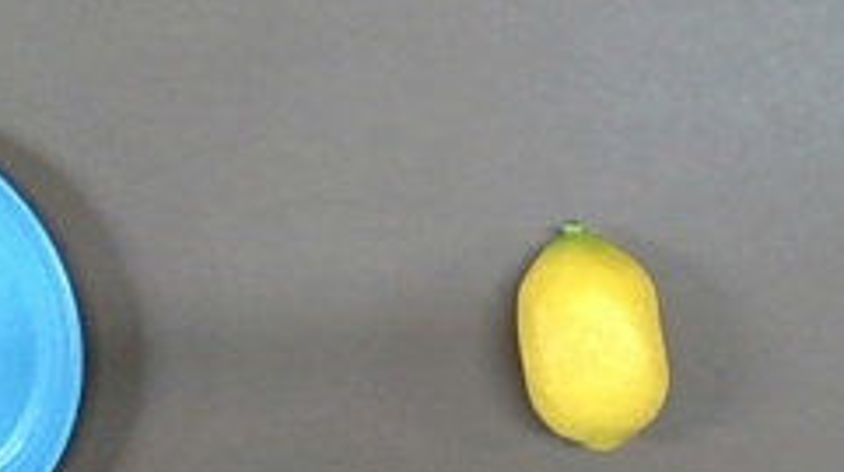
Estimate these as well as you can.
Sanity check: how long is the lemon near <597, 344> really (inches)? 3.7 in
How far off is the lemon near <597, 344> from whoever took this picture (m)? 0.532 m
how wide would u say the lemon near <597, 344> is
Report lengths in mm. 58 mm
